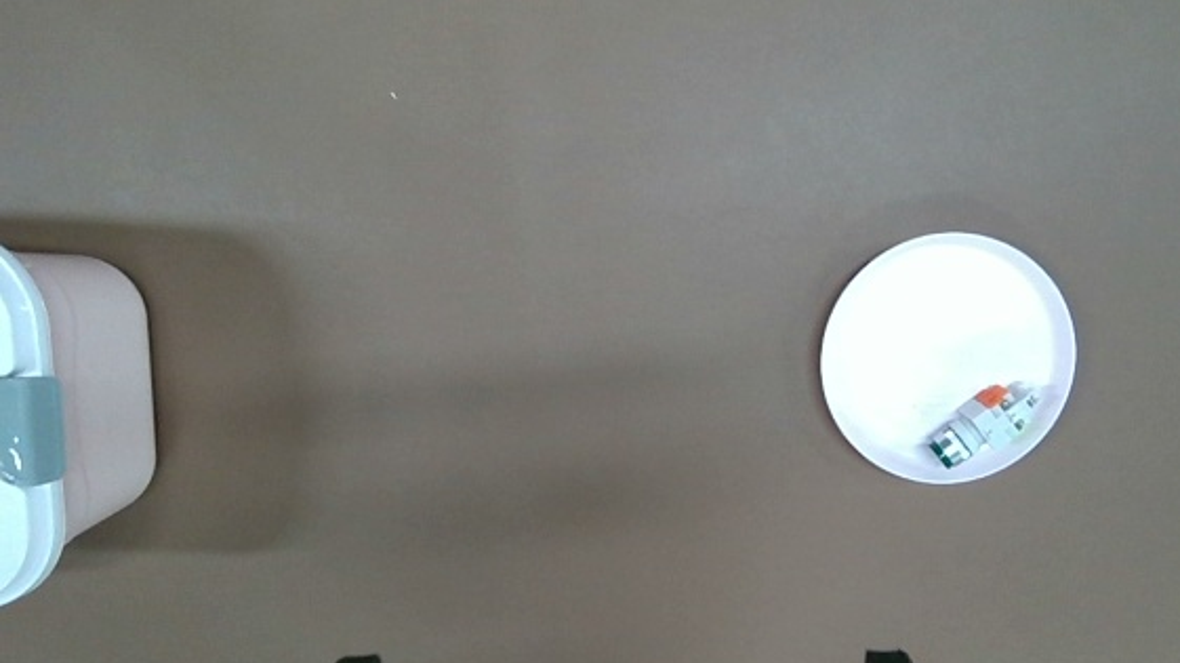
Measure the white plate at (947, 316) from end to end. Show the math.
Real size ~ 18.5 cm
Opposite edges: (821, 358), (1075, 358)
Size in the image = 1075 - 821 = 254 px
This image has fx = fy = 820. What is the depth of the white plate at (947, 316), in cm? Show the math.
Depth = focal length * real size / size in the image = 820 * 18.5 / 254 = 59.7 cm
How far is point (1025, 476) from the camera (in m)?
0.619
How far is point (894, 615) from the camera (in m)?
0.642
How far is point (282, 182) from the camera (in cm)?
60.2
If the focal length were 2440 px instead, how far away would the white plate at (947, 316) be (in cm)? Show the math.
Depth = focal length * real size / size in the image = 2440 * 18.5 / 254 = 177.7 cm
